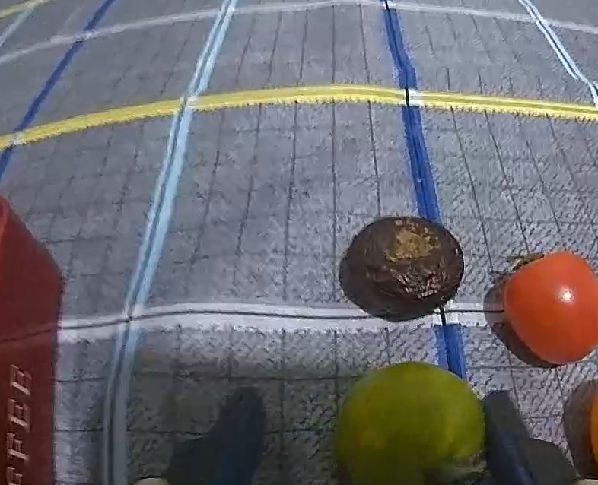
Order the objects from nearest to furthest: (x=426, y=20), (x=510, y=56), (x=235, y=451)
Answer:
(x=235, y=451) → (x=510, y=56) → (x=426, y=20)

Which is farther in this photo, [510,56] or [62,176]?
[510,56]

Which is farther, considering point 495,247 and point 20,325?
point 495,247

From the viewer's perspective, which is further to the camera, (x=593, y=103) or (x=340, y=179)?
(x=593, y=103)

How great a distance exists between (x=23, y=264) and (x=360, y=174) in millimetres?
127

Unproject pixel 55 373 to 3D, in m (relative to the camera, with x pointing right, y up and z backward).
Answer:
(-0.085, -0.043, -0.141)

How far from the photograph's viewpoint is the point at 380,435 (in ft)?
0.31

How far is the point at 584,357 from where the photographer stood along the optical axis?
0.13 meters

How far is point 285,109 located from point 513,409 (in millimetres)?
160

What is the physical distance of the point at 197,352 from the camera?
0.460ft

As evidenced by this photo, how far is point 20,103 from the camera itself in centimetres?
24.0

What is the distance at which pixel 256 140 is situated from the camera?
19.5 cm

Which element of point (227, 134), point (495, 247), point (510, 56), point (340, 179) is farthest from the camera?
point (510, 56)

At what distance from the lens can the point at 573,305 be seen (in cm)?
11.2

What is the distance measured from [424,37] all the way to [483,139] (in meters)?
0.09

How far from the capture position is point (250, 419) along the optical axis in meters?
0.10

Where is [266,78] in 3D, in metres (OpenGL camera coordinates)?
(-0.018, 0.081, -0.222)

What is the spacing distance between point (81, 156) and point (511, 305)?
0.19 meters

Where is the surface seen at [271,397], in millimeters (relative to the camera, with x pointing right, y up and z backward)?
(-9, -45, -131)

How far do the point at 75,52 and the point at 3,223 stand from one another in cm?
19.2

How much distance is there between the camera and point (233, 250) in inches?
6.39

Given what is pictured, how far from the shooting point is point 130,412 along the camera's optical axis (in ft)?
0.43

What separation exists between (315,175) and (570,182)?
0.11 m
